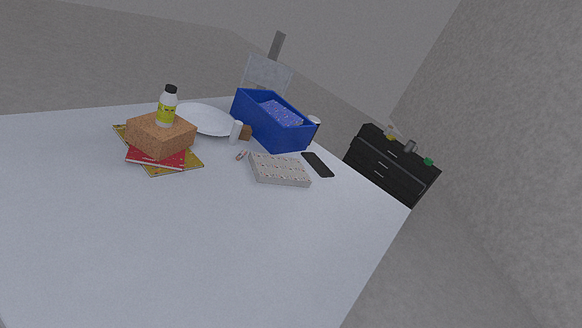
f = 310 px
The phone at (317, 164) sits 1.22 meters from the camera.
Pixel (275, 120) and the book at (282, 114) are 0.12 meters apart.
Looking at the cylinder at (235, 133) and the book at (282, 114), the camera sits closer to the cylinder.
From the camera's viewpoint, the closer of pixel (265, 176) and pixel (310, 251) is pixel (310, 251).
